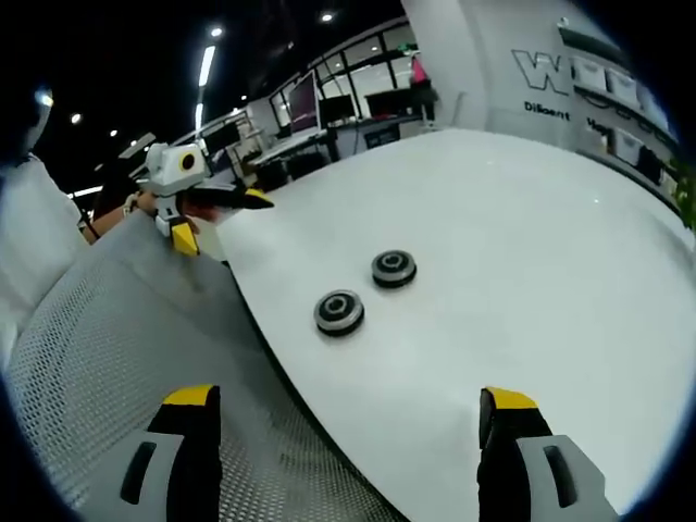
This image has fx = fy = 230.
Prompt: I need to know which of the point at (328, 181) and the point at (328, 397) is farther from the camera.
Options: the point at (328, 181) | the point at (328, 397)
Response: the point at (328, 181)

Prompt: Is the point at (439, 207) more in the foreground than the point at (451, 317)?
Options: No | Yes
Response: No

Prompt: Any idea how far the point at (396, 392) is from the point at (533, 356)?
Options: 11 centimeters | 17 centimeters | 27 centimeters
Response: 11 centimeters

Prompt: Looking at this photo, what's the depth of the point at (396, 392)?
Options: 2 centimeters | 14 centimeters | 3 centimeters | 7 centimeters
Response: 14 centimeters

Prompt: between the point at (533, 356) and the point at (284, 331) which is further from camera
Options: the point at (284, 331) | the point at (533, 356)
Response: the point at (284, 331)

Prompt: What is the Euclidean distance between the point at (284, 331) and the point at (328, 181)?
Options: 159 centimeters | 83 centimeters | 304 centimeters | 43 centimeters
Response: 43 centimeters

